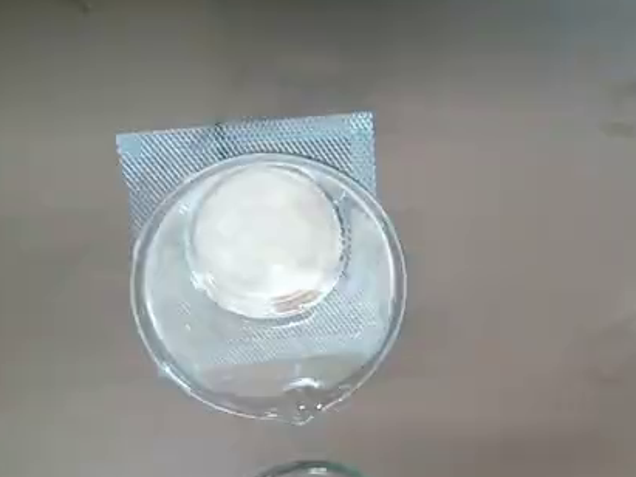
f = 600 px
Input: What's the grasp width for the white disc? A rough figure will do.
Output: Around 8 centimeters.
Input: If I'm looking through this camera, how far away is the white disc? A rough figure will do.
Output: Around 31 centimeters.
